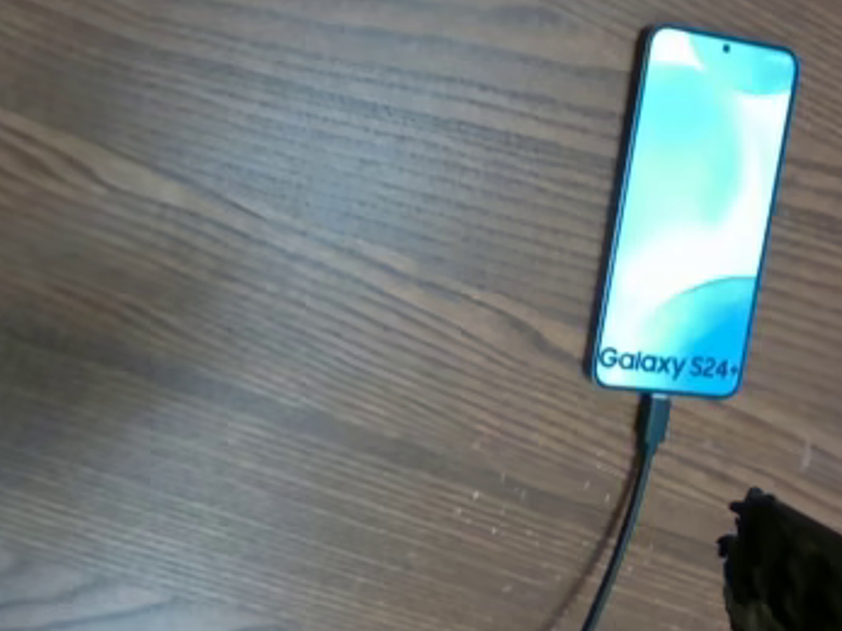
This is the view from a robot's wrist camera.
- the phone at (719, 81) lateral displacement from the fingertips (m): right 0.177
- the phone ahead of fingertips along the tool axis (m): 0.267
